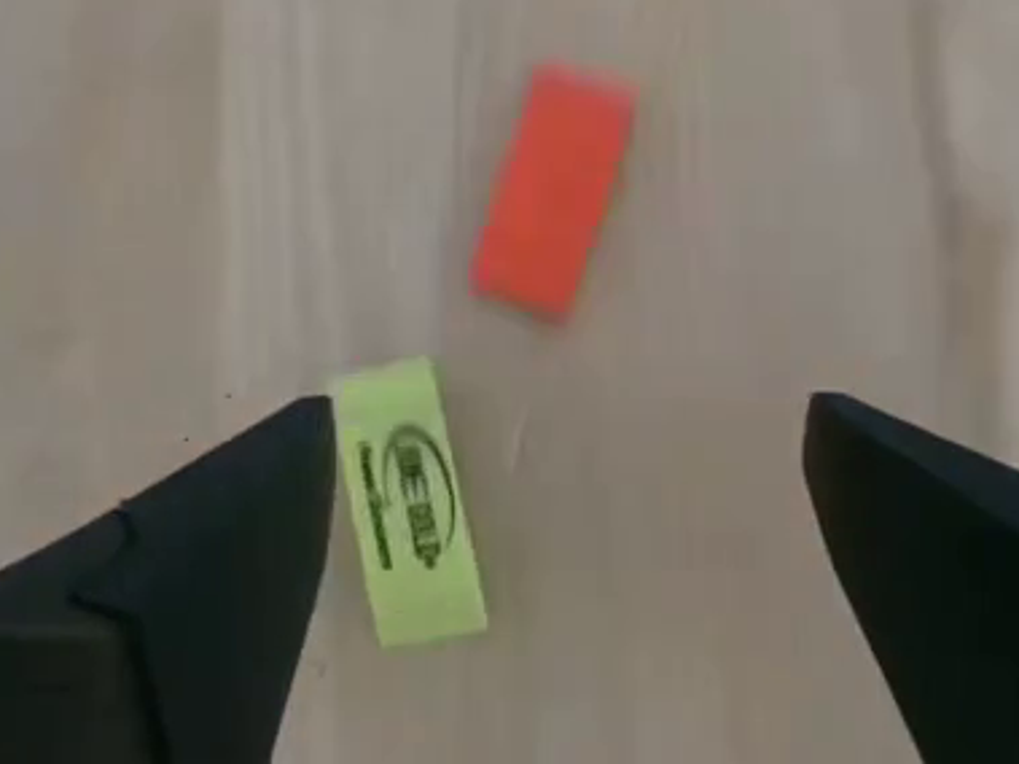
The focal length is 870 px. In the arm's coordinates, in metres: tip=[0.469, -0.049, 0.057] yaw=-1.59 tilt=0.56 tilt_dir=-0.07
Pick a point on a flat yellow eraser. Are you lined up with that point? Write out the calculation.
Flat yellow eraser: pixel (410, 501)
Going straight down, the gripper lands at: (541, 450)
Gap right in the image: about -0.024 m
Gap up in the image: about -0.008 m
Image right, in the arm's axes = (cos(yaw), sin(yaw)) = (cos(-1.59), sin(-1.59)) = (-0.019, -1.000)
Image up, in the arm's axes = (-sin(yaw), cos(yaw)) = (1.000, -0.019)
Move = gap right * image right + gap up * image up = -0.024 * (-0.019, -1.000) + (-0.008) * (1.000, -0.019) = (-0.008, 0.024) m
Target = tip + move = (0.469, -0.049) + (-0.008, 0.024) = (0.461, -0.025) m
Length of the move = sqrt((-0.008)^2 + 0.024^2) = 0.025 m
Lined up (within 0.02 m)? 0.025 >= 0.02, so no
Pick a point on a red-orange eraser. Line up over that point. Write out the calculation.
Red-orange eraser: pixel (555, 192)
Going straight down, the gripper lands at: (541, 450)
Gap right in the image: about 0.003 m
Gap up in the image: about 0.049 m
Image right, in the arm's axes = (cos(yaw), sin(yaw)) = (cos(-1.59), sin(-1.59)) = (-0.019, -1.000)
Image up, in the arm's axes = (-sin(yaw), cos(yaw)) = (1.000, -0.019)
Move = gap right * image right + gap up * image up = 0.003 * (-0.019, -1.000) + 0.049 * (1.000, -0.019) = (0.049, -0.004) m
Target = tip + move = (0.469, -0.049) + (0.049, -0.004) = (0.518, -0.053) m
Length of the move = sqrt(0.049^2 + (-0.004)^2) = 0.049 m
Lined up before moving (within 0.02 m)? 0.049 >= 0.02, so no
